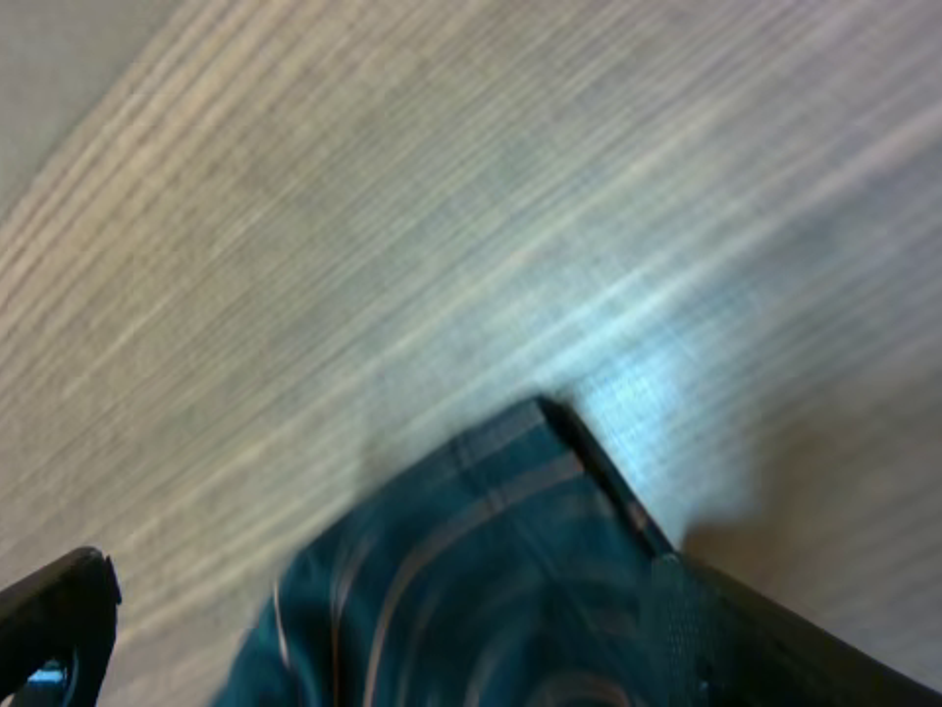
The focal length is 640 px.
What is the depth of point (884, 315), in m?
0.110
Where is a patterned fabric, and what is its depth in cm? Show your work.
Pixel: (456, 599)
Endpoints: (301, 552), (660, 552)
Span in the image = 660 - 301 = 359 px
Actual span ≈ 8.2 cm
Distance from the camera = focal length · actual span / span in the image = 640 · 8.2 / 359 = 14.6 cm
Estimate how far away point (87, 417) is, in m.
0.199
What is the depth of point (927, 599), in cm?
10.4
